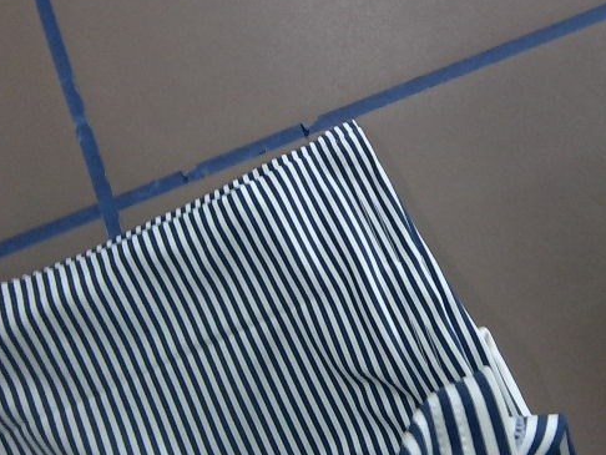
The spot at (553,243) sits 32 centimetres from the camera.
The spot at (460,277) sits 32 centimetres from the camera.
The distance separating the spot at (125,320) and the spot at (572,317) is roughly 25 centimetres.
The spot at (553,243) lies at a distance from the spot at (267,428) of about 19 centimetres.
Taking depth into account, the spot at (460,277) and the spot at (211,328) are 14 centimetres apart.
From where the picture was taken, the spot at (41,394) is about 32 centimetres away.
